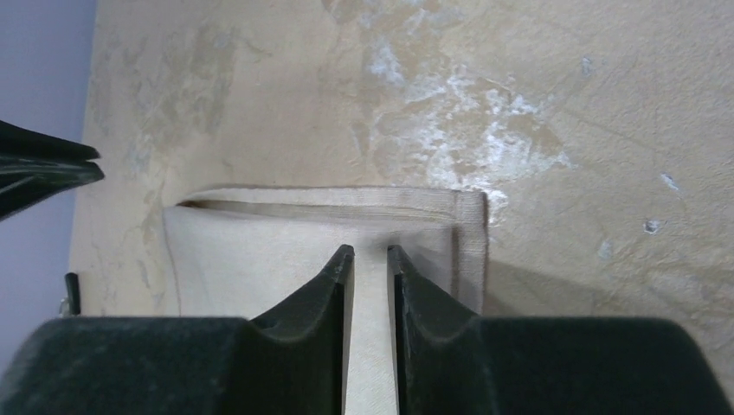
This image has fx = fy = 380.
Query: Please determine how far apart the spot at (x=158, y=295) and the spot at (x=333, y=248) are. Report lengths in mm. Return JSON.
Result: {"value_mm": 233}
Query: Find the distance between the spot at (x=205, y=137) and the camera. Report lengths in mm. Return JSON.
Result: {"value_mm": 284}
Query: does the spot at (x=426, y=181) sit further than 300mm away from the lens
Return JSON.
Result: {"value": false}
